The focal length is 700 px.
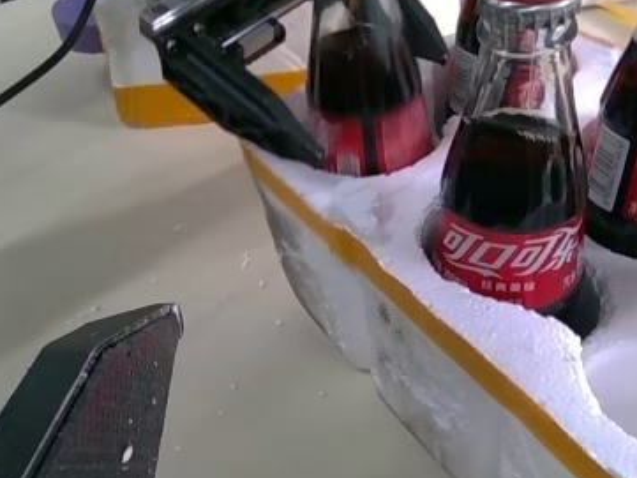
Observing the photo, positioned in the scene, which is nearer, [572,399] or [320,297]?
[572,399]

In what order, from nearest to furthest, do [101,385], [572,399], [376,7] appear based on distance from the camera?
1. [101,385]
2. [572,399]
3. [376,7]

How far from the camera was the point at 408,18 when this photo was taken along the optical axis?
287 mm

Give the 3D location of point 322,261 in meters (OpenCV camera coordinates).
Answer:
(0.001, 0.009, 0.277)

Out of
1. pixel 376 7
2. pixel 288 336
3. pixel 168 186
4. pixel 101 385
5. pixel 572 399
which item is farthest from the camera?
pixel 168 186

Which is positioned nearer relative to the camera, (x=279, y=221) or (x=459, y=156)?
(x=459, y=156)

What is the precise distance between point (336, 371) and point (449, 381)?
0.334 ft

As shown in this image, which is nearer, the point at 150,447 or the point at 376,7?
the point at 150,447

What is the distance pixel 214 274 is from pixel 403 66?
0.569ft

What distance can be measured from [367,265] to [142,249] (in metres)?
0.206

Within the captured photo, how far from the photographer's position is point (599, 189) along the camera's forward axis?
0.254m

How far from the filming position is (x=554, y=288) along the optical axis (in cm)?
22.4

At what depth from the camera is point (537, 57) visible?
19.4cm

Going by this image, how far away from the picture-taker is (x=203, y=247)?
403mm

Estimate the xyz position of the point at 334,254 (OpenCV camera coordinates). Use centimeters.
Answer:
(0.6, 0.6, 26.1)

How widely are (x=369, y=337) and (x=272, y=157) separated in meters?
0.080

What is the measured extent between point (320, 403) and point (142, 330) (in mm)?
233

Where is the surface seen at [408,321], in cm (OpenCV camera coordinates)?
(3.0, 2.8, 23.1)

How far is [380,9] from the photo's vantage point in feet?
0.822

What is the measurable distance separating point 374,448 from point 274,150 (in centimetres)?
13.0

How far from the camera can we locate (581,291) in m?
0.240

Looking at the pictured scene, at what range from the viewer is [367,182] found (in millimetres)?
258

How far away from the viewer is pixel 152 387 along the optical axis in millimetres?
89
